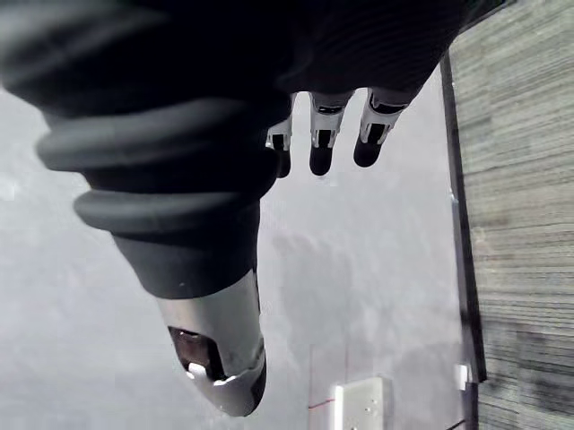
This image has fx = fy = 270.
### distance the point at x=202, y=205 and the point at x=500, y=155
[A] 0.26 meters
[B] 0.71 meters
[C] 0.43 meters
B

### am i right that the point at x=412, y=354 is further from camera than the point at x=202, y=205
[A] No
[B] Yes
B

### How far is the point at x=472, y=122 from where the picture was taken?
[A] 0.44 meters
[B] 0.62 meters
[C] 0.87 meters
B

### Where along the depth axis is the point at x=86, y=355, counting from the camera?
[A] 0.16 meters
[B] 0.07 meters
A

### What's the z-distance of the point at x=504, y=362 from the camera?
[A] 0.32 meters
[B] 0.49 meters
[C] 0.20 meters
B

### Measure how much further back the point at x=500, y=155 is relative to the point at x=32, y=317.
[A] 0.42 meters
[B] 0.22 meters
A

